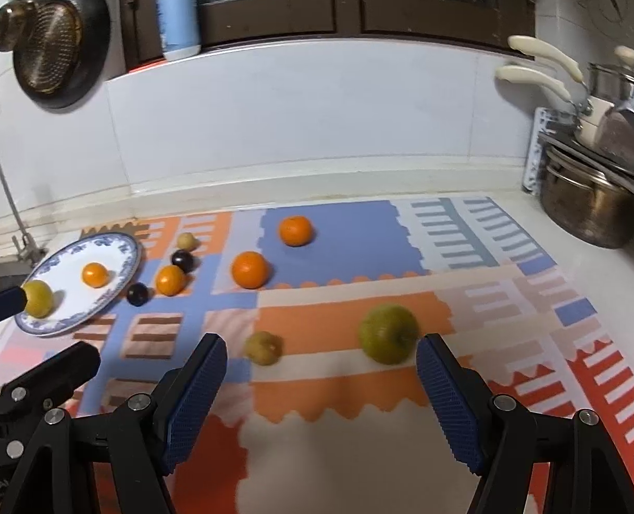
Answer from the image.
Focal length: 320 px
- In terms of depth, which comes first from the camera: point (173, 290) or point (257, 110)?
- Point (173, 290), it seems.
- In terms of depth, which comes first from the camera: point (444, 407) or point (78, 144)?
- Point (444, 407), it seems.
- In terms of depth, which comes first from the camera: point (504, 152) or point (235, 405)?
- Point (235, 405), it seems.
